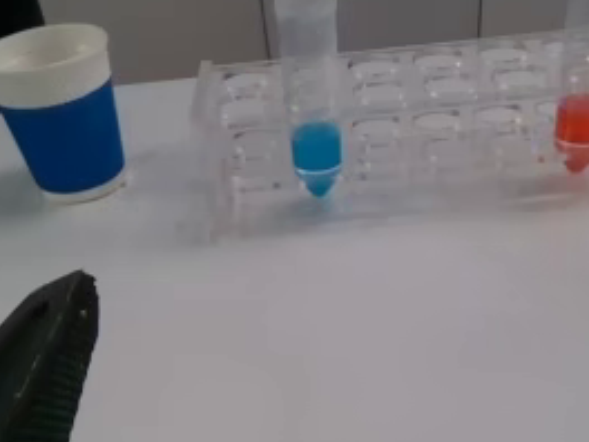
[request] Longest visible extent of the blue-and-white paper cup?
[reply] 107 mm
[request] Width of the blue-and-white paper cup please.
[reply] 64 mm
